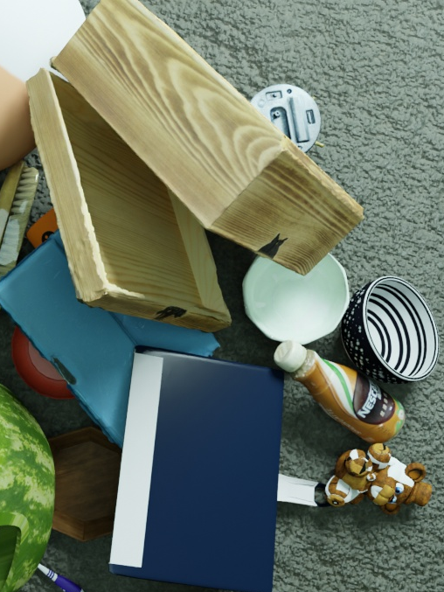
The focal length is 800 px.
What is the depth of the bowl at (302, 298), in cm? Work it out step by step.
Edge pixels: (242, 296), (350, 296)
Physical size ≈ 12.3 cm
Size in the image = 350 - 242 = 108 px
Depth = focal length * physical size / size in the image = 800 * 12.3 / 108 = 91.1 cm
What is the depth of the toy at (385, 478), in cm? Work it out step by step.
Edge pixels: (328, 479), (432, 493)
Physical size ≈ 11.8 cm
Size in the image = sqrt((432 - 328)^2 + (493 - 479)^2) = 105 px
Depth = focal length * physical size / size in the image = 800 * 11.8 / 105 = 89.9 cm
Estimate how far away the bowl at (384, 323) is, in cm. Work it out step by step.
Edge pixels: (389, 275), (390, 383)
Physical size ≈ 12.2 cm
Size in the image = sqrt((390 - 389)^2 + (383 - 275)^2) = 108 px
Depth = focal length * physical size / size in the image = 800 * 12.2 / 108 = 90.4 cm
